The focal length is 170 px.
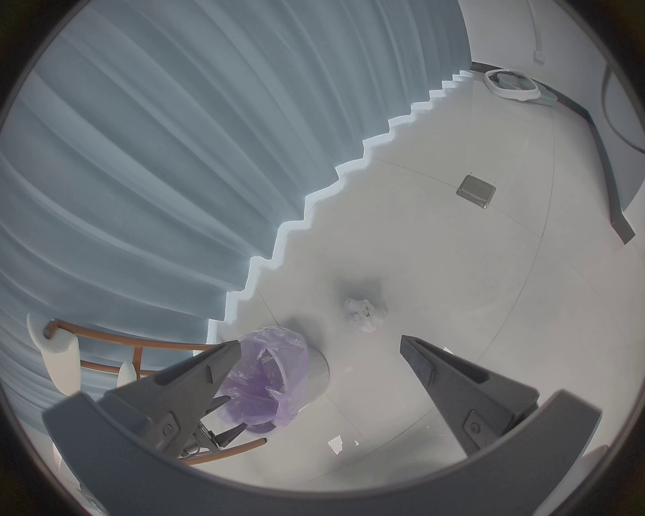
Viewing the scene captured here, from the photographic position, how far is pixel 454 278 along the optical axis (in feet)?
1.35

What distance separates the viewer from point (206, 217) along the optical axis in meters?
0.45

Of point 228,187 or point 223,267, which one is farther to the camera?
point 223,267

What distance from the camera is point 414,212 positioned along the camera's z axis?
54.8 cm

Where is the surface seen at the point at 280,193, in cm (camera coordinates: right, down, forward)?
(-14.2, -22.5, 58.0)

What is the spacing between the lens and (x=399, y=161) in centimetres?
66.5

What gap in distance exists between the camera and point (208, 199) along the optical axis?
462 millimetres

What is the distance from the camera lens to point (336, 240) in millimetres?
649

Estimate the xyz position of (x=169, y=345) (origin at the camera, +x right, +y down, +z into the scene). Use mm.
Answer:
(-546, 317, 465)

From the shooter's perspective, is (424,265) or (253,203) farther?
(253,203)

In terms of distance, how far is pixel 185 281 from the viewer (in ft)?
1.95

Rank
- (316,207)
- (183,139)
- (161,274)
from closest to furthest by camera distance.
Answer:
(183,139) < (161,274) < (316,207)

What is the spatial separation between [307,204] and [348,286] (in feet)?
1.44

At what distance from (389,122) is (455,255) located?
0.78m

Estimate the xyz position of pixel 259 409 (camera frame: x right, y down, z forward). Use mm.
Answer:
(-115, 286, 254)

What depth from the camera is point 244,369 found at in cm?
32.0

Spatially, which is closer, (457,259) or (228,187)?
(457,259)

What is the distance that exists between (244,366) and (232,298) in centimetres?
52.8

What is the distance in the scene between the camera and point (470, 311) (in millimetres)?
359

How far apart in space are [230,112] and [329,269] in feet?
1.94

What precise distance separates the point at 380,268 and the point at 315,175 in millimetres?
449

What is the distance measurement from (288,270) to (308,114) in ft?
1.89

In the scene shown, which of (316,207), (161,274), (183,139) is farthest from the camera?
(316,207)
